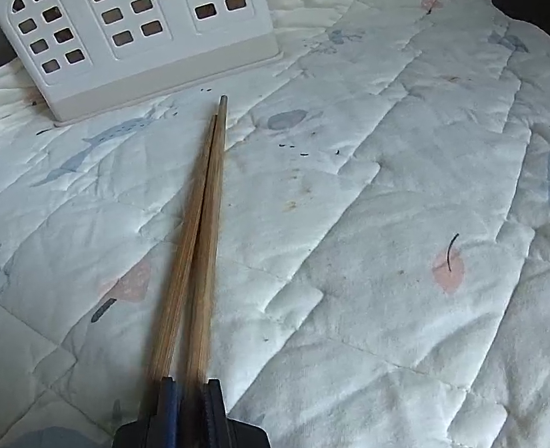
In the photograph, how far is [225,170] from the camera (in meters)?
0.203

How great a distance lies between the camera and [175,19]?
0.853 feet

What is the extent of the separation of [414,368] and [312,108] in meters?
0.162

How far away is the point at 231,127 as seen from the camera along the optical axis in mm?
234

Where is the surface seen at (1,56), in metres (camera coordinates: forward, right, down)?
(0.304, -0.243, -0.172)

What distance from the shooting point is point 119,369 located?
0.428 ft

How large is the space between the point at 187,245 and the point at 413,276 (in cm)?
8.9

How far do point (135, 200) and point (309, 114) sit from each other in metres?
0.107

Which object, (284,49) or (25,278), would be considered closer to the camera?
(25,278)

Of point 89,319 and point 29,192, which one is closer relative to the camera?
point 89,319

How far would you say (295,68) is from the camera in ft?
0.920

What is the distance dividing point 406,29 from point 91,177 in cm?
27.9

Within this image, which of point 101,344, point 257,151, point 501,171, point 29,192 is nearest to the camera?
point 101,344

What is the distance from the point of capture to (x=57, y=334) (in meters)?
0.147

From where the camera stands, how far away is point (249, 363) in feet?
0.416

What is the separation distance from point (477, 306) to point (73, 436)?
14.6 cm

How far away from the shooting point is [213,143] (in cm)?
21.6

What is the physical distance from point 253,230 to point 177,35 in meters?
0.180

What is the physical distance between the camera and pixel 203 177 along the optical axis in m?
0.196

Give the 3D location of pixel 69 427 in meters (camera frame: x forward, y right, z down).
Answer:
(0.116, -0.069, 0.069)

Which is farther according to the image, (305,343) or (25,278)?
(25,278)

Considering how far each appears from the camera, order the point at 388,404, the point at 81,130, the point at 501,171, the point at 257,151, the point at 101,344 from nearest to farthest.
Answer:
the point at 388,404, the point at 101,344, the point at 501,171, the point at 257,151, the point at 81,130

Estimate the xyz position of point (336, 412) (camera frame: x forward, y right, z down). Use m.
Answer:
(0.111, 0.020, 0.053)
